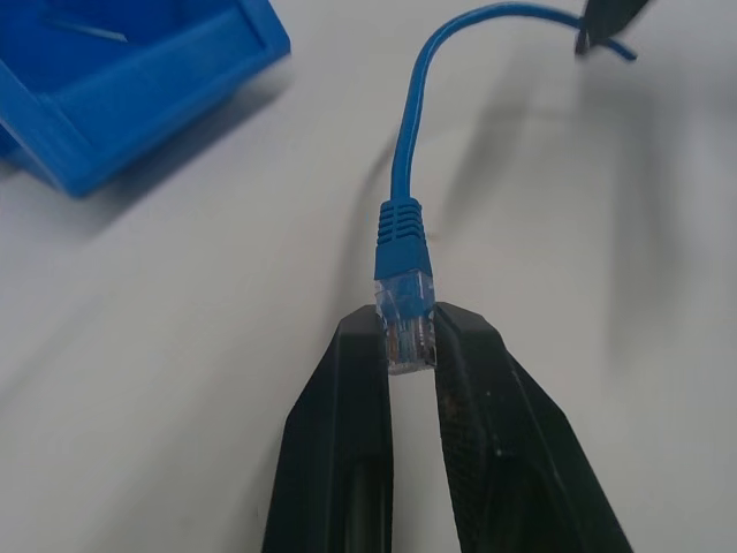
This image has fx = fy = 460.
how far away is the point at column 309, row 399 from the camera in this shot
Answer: about 0.068 m
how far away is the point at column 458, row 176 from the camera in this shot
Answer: about 0.187 m
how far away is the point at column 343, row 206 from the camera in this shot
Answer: about 0.171 m
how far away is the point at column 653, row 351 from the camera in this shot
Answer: about 0.148 m
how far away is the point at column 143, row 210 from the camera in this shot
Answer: about 0.161 m
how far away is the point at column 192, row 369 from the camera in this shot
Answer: about 0.129 m
